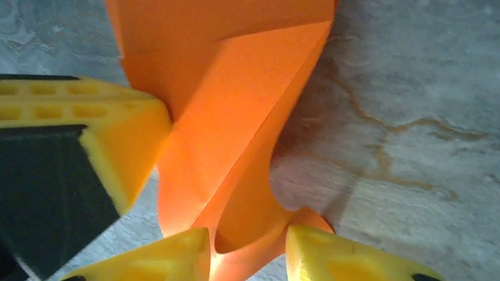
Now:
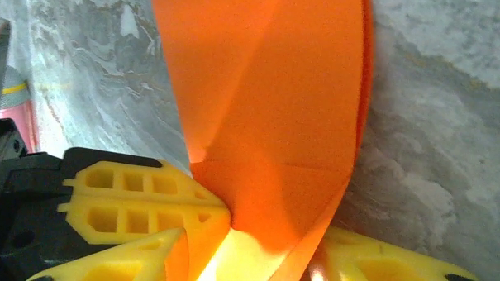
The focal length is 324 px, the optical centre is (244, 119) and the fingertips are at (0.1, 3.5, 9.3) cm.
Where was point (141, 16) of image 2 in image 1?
out of view
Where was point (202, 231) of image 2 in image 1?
[131, 115]
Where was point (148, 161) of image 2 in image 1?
[60, 77]
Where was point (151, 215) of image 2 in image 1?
[66, 108]
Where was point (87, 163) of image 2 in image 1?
out of view
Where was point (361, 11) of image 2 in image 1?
out of view
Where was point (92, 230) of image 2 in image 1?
out of view
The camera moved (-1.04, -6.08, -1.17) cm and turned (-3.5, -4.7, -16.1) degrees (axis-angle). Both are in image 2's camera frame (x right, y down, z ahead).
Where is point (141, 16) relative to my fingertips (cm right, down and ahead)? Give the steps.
Same point in image 1: out of view, so can't triangulate
Depth: about 16.8 cm
Right of the camera = (x - centre x) * depth / focal length = (141 - 244) * 16.8 / 324 = -5.3 cm
Down from the camera = (y - centre y) * depth / focal length = (16 - 119) * 16.8 / 324 = -5.3 cm
From the fingertips = (right, down, depth) - fingertips = (-5.3, -5.3, 16.8) - (0.1, 3.5, 9.3) = (-5.4, -8.8, 7.5) cm
Between the fingers? no
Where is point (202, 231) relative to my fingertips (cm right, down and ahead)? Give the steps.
Same point in image 1: (131, 115)
Lens distortion: small
Corrected for the turn = (131, 115) rotated by (3.5, 4.7, 16.1) degrees = (167, 69)
Disparity in y = 69 - 231 = -162 px
Pixels from centre = 69 - 119 = -50 px
Depth = (focal length * move down - pixels from centre * move ahead) / disparity = (324 * (-6.08) - (-50) * (-1.17)) / (-162) = (-1969.92 - 58.5) / (-162) = -2028.42 / (-162) = 12.5 cm
Right of the camera = (x - centre x) * depth / focal length = (202 - 244) * 12.5 / 324 = -1.6 cm
Down from the camera = (y - centre y) * depth / focal length = (231 - 119) * 12.5 / 324 = 4.3 cm
From the fingertips = (right, down, depth) - fingertips = (-1.6, 4.3, 12.5) - (0.1, 3.5, 9.3) = (-1.7, 0.8, 3.2) cm
Between the fingers? no
